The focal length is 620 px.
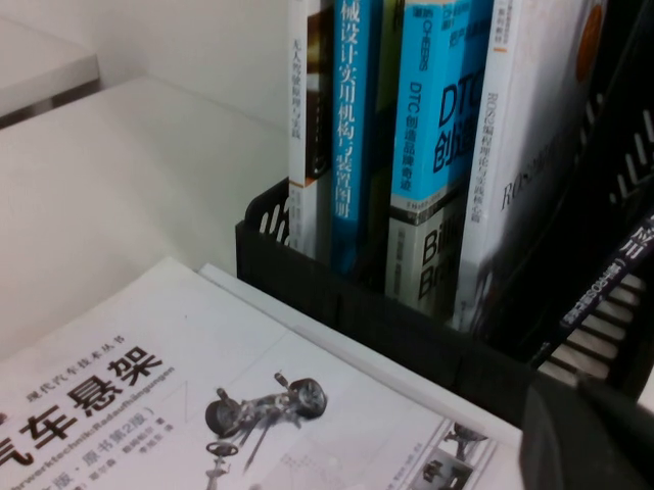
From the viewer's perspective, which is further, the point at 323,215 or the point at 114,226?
the point at 114,226

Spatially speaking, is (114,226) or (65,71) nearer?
(114,226)

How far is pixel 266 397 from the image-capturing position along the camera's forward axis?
335mm

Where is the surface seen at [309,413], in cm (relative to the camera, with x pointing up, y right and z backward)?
(-8.2, -0.8, -32.9)

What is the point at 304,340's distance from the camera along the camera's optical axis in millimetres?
369

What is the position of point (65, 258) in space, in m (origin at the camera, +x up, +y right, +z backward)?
(0.001, -0.204, -0.493)

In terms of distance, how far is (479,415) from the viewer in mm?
343

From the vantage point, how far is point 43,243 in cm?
50.5

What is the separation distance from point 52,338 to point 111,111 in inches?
15.13

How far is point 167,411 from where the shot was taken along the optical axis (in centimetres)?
32.4

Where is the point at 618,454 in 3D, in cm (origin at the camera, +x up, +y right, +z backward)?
(-2.7, 4.1, -8.8)

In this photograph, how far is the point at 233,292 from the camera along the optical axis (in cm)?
40.6

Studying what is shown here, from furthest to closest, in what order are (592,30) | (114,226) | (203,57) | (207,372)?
(203,57)
(114,226)
(592,30)
(207,372)

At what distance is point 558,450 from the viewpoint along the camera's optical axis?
0.304 feet

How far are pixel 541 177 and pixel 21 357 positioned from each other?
345 mm

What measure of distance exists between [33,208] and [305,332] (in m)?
0.295

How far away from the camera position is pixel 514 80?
1.040 feet

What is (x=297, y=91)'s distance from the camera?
362 millimetres

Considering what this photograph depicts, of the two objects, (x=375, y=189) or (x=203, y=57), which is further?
(x=203, y=57)

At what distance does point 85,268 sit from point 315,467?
0.895 feet

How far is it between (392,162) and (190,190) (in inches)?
9.32

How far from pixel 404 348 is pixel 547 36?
0.191 metres

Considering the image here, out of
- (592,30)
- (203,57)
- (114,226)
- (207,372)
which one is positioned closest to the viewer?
(207,372)
